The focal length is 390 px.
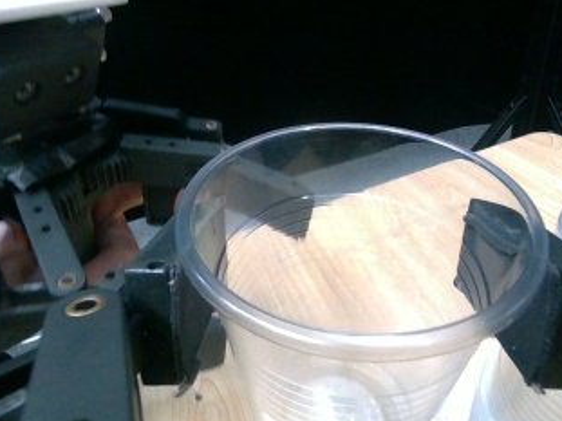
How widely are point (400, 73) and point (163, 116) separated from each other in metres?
1.129

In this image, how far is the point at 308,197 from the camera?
0.105 meters

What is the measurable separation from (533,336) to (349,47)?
44.45 inches

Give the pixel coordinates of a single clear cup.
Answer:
(356, 264)

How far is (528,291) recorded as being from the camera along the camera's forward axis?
0.059 m

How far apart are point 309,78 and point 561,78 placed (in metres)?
0.842

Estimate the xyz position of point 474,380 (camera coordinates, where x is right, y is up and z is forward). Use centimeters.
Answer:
(12.8, -11.2, 25.1)

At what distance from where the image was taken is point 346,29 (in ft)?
3.466

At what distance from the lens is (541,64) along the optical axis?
1185 mm

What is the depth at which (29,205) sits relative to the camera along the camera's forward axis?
14.3 centimetres

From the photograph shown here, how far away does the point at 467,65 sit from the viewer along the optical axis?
122.9 centimetres

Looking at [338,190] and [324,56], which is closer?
[338,190]

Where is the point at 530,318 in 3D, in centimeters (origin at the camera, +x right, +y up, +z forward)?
(4.6, -2.0, 7.0)

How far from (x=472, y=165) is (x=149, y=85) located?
1006 millimetres

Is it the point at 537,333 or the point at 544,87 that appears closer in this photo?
the point at 537,333

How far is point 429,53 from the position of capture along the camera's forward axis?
1.165 m

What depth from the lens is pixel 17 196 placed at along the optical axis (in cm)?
14.6

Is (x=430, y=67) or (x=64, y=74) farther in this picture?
(x=430, y=67)
